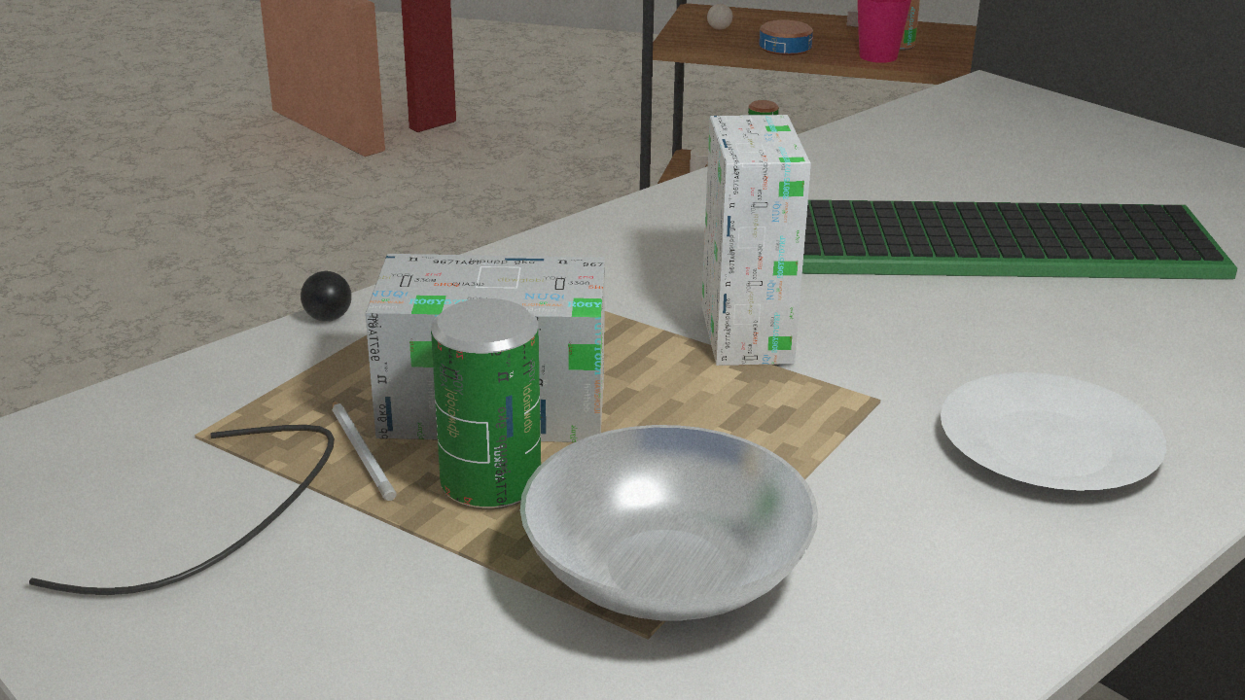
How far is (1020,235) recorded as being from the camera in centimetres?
126.8

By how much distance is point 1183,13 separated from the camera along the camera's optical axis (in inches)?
59.27

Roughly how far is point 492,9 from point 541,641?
12.370 ft

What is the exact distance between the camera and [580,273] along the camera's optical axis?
39.49 inches

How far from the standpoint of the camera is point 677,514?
91.5 centimetres

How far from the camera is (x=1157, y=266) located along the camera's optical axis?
122.8cm

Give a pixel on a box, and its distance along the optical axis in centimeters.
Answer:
[754, 238], 104.2 centimeters

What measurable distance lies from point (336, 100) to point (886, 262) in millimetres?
2445

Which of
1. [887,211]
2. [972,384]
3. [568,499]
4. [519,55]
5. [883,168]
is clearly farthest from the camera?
[519,55]

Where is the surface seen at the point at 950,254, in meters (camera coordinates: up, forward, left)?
(0.081, 1.234, -0.279)

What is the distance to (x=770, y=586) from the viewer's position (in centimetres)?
80.5

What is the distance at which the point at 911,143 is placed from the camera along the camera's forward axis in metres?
1.50

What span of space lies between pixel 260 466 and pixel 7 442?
18.1cm

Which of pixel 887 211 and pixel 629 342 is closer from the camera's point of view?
pixel 629 342

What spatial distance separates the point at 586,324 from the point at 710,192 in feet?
0.66

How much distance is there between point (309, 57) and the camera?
3.47 m

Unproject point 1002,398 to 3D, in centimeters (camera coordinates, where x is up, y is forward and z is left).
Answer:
(-3.5, 104.2, -27.2)

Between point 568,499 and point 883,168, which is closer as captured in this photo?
point 568,499
